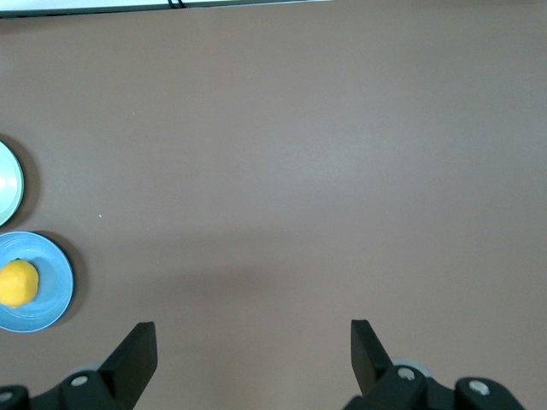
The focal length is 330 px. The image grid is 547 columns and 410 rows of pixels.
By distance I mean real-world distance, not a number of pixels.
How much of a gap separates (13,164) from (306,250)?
0.583 m

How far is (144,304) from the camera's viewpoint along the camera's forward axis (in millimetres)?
655

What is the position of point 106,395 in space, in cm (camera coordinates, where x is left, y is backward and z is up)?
(4.9, -9.5, -5.5)

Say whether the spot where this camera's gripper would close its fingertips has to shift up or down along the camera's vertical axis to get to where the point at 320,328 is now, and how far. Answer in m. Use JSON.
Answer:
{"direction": "down", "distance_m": 0.181}

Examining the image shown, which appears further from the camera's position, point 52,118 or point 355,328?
point 52,118

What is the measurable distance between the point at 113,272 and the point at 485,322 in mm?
738

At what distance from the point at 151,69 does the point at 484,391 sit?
27.06 inches

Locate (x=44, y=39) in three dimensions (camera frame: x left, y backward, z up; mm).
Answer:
(443, -629, 320)

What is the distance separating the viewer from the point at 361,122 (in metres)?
0.624

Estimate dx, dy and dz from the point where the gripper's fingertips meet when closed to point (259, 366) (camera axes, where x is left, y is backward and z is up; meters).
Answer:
(0.022, -0.493, -0.261)

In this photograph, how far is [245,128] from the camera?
2.067 feet

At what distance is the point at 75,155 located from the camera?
2.102ft

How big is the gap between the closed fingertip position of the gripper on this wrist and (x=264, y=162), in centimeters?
49.1

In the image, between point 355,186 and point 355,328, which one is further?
point 355,186

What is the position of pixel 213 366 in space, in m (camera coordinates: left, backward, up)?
(0.125, -0.659, -0.320)

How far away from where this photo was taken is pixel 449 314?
2.105ft

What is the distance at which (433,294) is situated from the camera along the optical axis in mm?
640

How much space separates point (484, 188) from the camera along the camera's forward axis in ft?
2.053

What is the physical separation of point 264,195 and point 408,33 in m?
0.405

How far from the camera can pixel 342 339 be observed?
2.130 ft

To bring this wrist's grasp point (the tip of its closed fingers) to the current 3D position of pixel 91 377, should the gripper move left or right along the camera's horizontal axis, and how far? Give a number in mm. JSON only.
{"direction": "left", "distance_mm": 49}

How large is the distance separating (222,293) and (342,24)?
1.845 ft

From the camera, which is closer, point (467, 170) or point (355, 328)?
point (355, 328)

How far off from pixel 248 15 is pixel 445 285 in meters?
0.640

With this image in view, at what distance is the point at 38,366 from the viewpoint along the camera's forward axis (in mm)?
668
